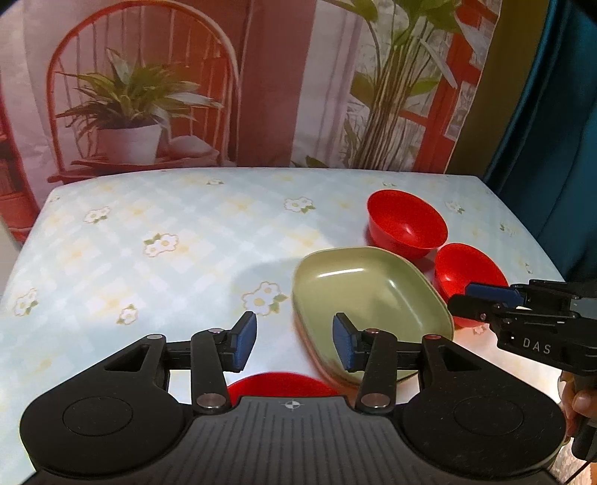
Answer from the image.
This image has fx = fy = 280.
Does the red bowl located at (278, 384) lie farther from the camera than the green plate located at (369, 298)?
no

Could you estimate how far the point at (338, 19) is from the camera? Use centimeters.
about 32.0 centimeters

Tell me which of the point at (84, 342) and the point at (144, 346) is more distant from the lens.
the point at (84, 342)

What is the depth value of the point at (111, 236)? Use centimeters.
about 29.4 centimeters

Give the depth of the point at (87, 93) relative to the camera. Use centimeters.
about 32.7 centimeters

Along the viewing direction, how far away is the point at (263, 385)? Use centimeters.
about 16.7 centimeters

